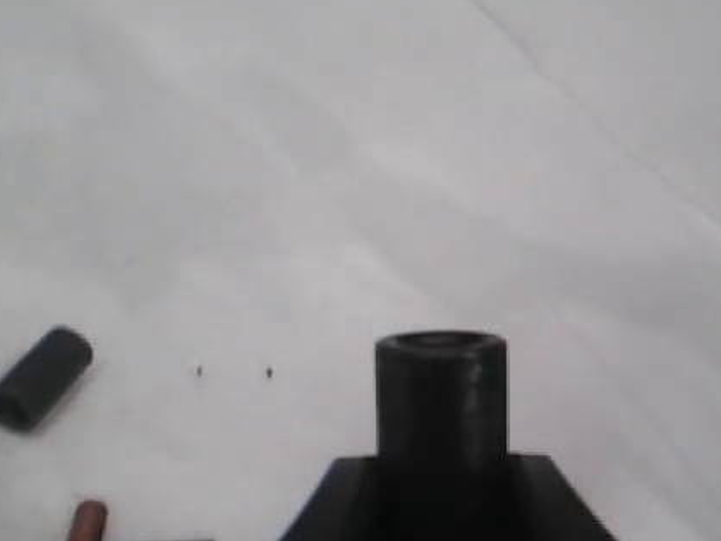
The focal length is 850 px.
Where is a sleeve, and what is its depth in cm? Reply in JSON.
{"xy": [443, 461], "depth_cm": 10.6}
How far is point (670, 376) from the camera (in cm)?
51.2
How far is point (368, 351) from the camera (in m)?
0.380
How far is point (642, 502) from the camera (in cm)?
41.6
